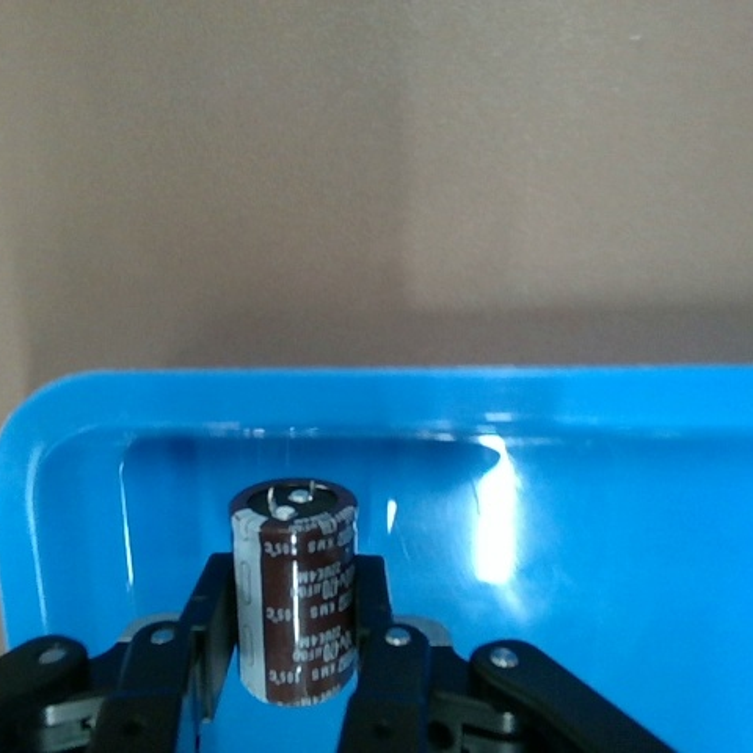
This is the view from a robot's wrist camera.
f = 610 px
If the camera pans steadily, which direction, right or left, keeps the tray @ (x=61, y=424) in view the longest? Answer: left
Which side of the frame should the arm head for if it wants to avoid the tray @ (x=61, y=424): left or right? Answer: right
